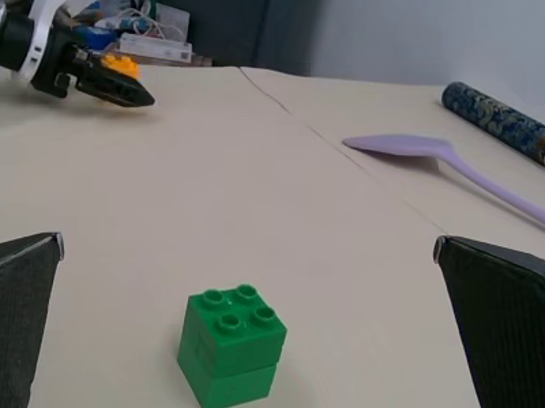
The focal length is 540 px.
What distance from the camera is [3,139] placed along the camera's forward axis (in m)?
0.403

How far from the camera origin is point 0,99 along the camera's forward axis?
0.472 m

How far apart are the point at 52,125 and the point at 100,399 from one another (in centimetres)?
29.6

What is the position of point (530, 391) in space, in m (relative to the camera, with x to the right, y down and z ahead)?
(0.035, 0.025, 0.076)

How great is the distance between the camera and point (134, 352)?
245 mm

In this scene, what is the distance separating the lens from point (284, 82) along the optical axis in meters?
0.777

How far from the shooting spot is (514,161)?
68.6cm

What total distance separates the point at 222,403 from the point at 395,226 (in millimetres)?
242

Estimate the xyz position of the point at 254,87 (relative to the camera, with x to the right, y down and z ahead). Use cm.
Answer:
(-2.4, -15.2, 71.5)

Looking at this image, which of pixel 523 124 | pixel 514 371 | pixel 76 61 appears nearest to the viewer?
pixel 514 371

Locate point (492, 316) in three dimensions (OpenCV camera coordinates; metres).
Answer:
(0.034, 0.017, 0.087)

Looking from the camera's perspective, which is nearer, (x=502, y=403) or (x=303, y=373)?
(x=502, y=403)

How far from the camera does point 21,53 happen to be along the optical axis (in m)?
0.433

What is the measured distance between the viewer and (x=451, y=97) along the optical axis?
870 millimetres

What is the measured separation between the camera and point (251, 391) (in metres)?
0.232

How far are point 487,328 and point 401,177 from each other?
45.4 cm

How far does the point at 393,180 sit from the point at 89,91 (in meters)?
0.289

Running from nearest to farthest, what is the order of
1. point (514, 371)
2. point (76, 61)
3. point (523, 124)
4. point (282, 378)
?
point (514, 371)
point (282, 378)
point (76, 61)
point (523, 124)

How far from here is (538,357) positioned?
0.246ft

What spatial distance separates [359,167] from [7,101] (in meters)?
0.333

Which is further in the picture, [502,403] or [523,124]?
[523,124]

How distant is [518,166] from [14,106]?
56.1 centimetres
